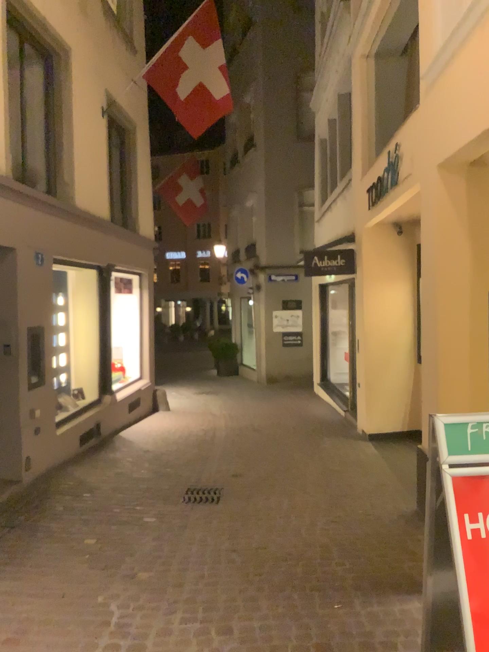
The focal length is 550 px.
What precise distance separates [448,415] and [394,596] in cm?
155

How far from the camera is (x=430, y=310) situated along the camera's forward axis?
4238mm

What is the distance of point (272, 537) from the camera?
13.2 ft

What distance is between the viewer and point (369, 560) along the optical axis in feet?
11.7

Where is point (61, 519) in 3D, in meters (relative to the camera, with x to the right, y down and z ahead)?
(-1.48, 1.62, 4.43)

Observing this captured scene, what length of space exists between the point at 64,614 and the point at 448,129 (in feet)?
12.3

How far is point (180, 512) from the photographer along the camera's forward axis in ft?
15.1

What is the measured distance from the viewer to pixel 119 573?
349cm

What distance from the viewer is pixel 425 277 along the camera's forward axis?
425 centimetres

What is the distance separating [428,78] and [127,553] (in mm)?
4082

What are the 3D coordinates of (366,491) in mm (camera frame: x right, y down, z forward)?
(1114, 1561, 4945)

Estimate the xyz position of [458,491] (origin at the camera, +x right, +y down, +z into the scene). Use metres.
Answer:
(0.80, 0.64, 2.03)

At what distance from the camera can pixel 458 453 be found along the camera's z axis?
2041 mm

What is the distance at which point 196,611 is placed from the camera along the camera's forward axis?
3.04m

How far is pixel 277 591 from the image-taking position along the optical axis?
3230 mm
